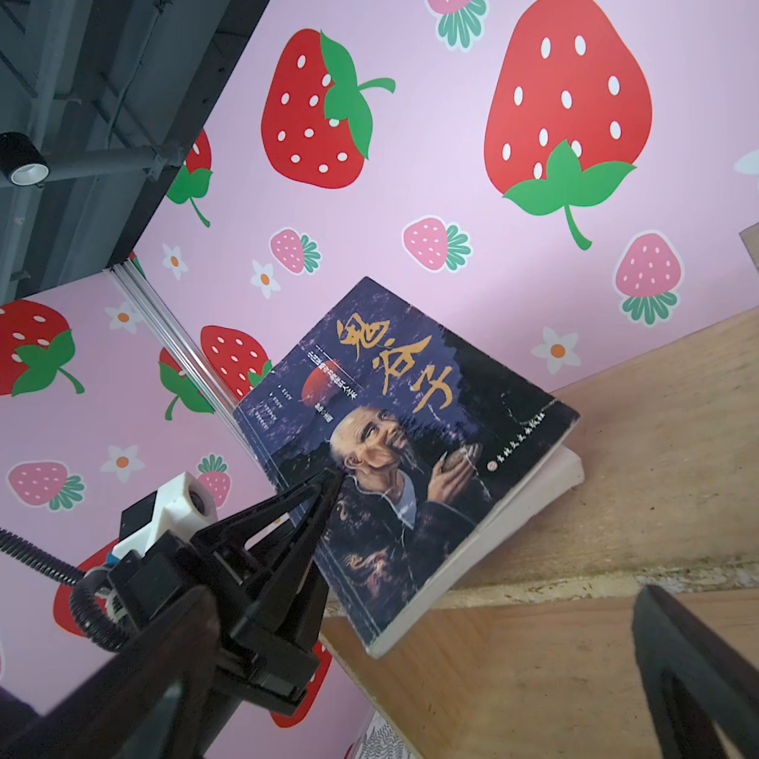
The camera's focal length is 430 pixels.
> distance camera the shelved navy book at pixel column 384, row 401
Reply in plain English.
The distance between the lens and the shelved navy book is 28.3 centimetres.
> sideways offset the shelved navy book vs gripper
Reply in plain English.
The side-to-side move that centers the gripper on the shelved navy book is 3.0 centimetres to the left.
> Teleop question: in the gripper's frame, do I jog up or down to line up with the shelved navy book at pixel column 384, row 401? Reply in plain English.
To aim directly at the shelved navy book at pixel column 384, row 401, the end effector must shift, in its own frame, down.
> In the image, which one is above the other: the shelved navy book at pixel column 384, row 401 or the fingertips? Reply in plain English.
In the image, the shelved navy book at pixel column 384, row 401 is above the fingertips.
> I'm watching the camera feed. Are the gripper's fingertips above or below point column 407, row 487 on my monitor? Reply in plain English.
In the 2D image, the gripper's fingertips are below point column 407, row 487.
